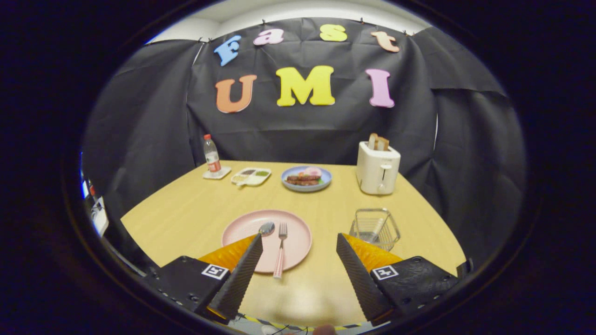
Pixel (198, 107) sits 0.796 m from the camera.
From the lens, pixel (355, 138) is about 0.825 m away.
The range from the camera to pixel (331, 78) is 0.717 m.
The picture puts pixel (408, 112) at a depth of 0.686 m.
